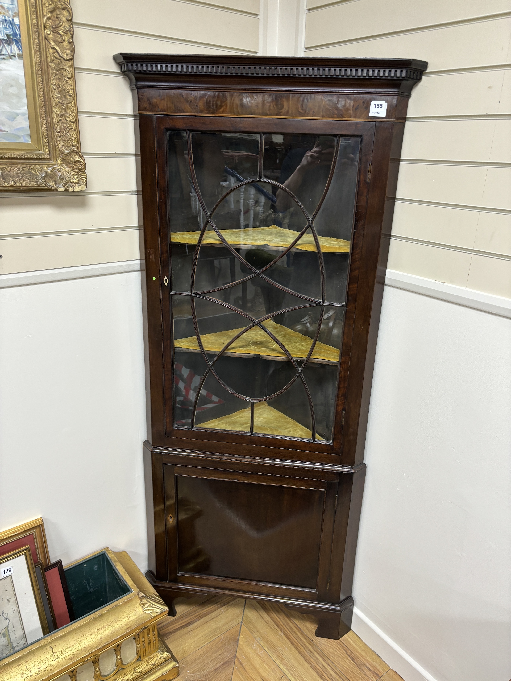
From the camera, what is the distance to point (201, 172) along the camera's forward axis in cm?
137

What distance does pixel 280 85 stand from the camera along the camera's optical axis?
1.27m

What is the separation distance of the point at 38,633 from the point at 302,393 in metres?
1.12

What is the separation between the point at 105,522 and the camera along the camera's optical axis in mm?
1763

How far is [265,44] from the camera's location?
1.63m

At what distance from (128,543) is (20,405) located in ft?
2.40

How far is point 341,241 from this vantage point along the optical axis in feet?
4.55

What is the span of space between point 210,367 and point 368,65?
955mm

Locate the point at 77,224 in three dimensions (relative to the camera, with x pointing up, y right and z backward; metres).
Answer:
(0.35, -0.53, -1.44)

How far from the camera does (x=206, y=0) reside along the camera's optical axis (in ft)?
4.86

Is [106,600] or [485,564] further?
[106,600]

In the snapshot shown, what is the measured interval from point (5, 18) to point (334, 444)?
4.86 feet

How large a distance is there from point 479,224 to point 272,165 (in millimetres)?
576

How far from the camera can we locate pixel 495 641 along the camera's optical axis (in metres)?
1.34

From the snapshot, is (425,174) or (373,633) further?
(373,633)

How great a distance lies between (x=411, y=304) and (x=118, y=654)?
1.41 metres

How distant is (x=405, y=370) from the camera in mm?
1493

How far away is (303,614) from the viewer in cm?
190

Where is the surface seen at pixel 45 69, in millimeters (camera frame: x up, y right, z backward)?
(710, -549, -1260)

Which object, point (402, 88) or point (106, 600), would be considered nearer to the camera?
point (402, 88)

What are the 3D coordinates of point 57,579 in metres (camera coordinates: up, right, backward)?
(-0.77, -0.64, -1.54)
